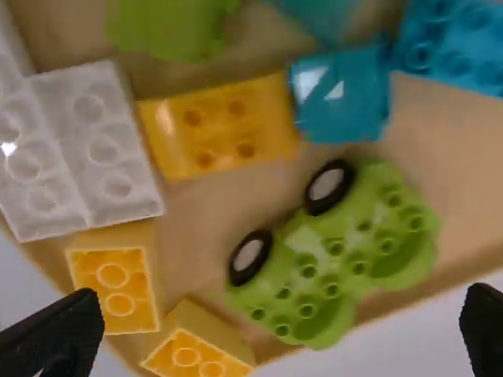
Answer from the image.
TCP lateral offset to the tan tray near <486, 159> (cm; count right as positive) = 10.6
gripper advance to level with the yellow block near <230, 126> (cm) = 6.5
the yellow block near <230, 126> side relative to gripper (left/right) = left
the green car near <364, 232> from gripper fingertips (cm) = 7.9
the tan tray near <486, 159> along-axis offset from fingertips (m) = 0.100
